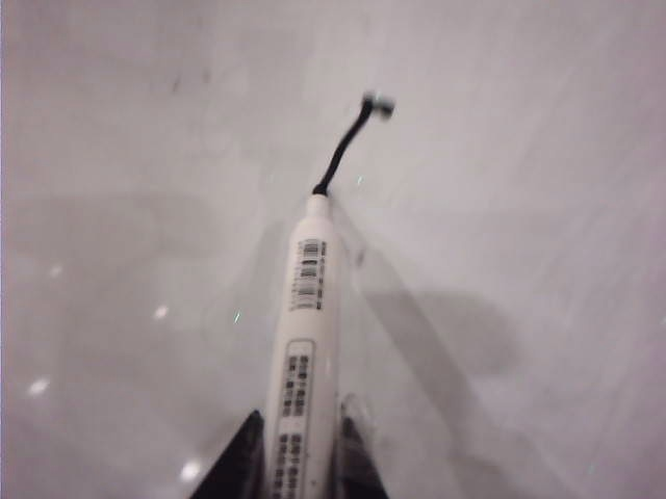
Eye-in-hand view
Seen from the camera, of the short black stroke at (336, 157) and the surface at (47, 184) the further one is the surface at (47, 184).
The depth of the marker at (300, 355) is 10.2 centimetres.
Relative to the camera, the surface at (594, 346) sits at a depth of 14.0 centimetres.
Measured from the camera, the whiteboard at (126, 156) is 17.7 centimetres away.
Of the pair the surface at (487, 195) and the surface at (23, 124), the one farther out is the surface at (23, 124).
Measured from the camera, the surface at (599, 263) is 13.3 centimetres away.
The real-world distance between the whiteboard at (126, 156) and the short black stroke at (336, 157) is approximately 8.3 centimetres.
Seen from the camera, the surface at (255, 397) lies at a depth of 18.9 centimetres.
